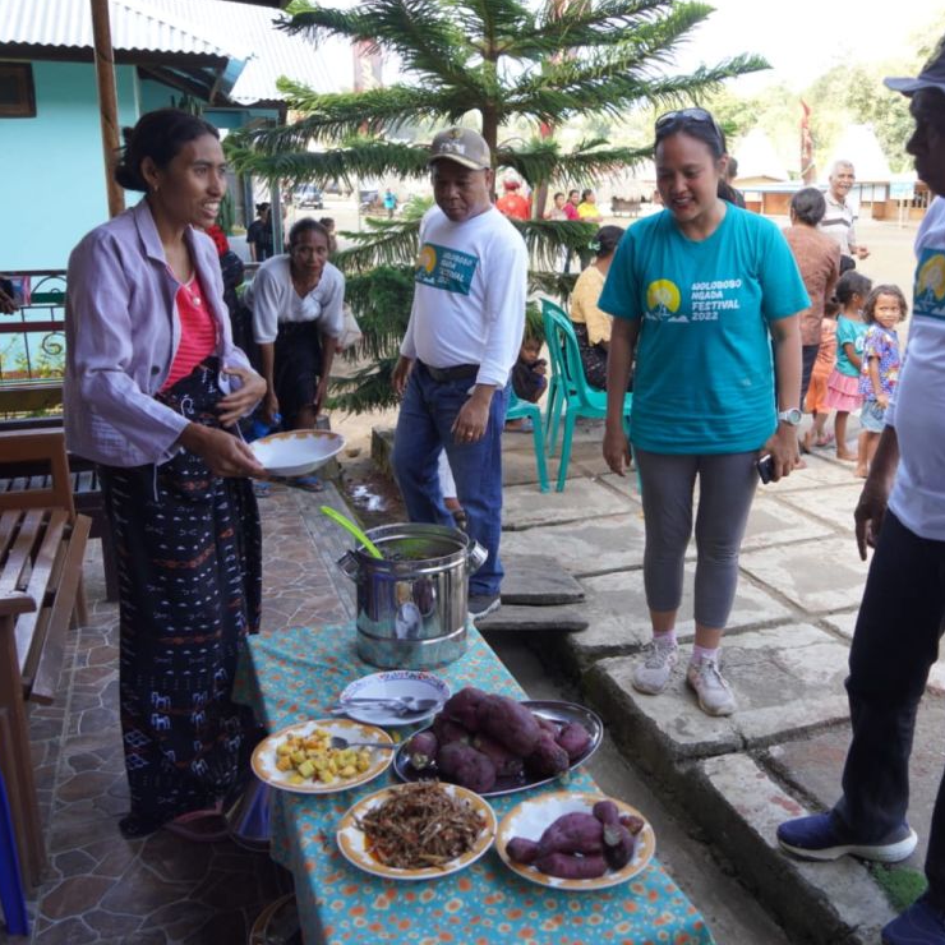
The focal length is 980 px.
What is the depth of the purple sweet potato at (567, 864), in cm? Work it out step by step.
Endpoints: (535, 864), (608, 869)
Actual size ≈ 11.9 cm
Apparent size = √((608 − 535)² + (869 − 864)²) = 73 px
Distance from the camera = focal length × actual size / apparent size = 980 × 11.9 / 73 = 159.8 cm
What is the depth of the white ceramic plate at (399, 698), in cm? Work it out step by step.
Endpoints: (337, 698), (448, 698)
Actual size ≈ 24.2 cm
Apparent size = 448 − 337 = 111 px
Distance from the camera = focal length × actual size / apparent size = 980 × 24.2 / 111 = 213.7 cm
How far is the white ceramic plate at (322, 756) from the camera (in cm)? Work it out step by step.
Endpoints: (250, 755), (393, 754)
Actual size ≈ 27.6 cm
Apparent size = √((393 − 250)² + (755 − 754)²) = 143 px
Distance from the camera = focal length × actual size / apparent size = 980 × 27.6 / 143 = 189.1 cm
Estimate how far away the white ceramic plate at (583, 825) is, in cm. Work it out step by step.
Endpoints: (496, 834), (656, 850)
Actual size ≈ 28.0 cm
Apparent size = √((656 − 496)² + (850 − 834)²) = 161 px
Distance from the camera = focal length × actual size / apparent size = 980 × 28.0 / 161 = 170.4 cm
